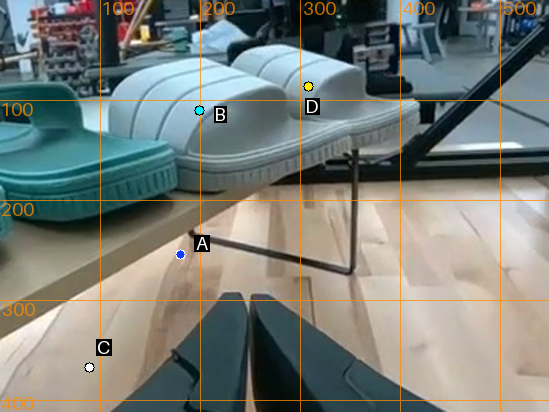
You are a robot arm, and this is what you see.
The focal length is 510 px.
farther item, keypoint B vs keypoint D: keypoint D
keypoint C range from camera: 37.4 cm
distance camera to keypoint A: 54.0 cm
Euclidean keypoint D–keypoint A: 26.0 cm
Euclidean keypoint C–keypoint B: 22.2 cm
